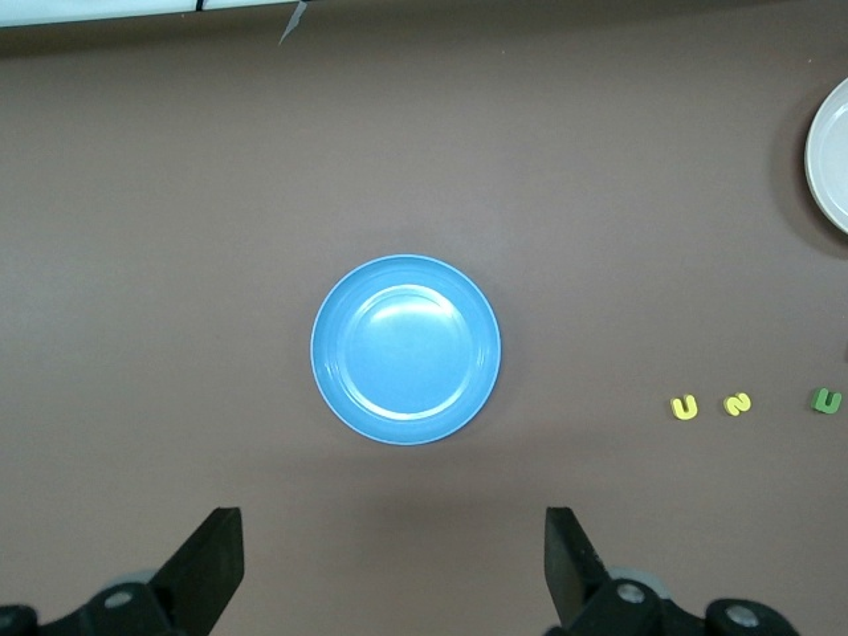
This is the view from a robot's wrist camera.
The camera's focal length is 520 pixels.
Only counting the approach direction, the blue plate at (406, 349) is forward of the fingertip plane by 38.7 centimeters.
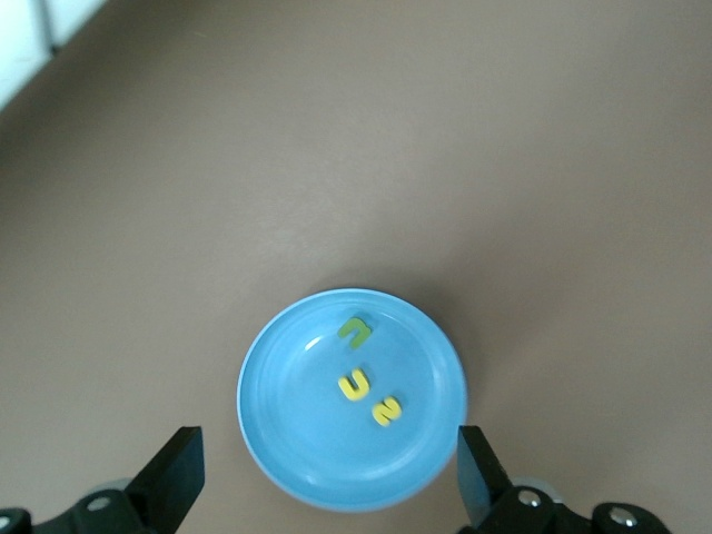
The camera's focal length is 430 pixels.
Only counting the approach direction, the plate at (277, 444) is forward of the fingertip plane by 21.2 centimeters.
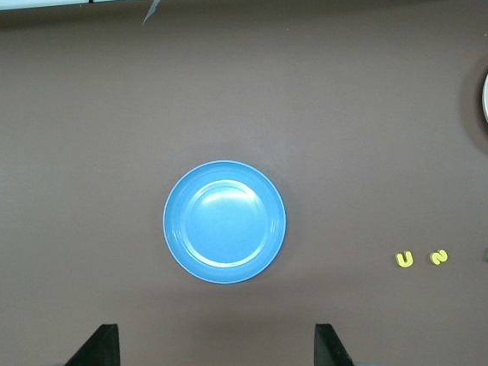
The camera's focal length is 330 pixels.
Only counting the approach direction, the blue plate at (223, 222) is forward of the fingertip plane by 38.7 centimeters.
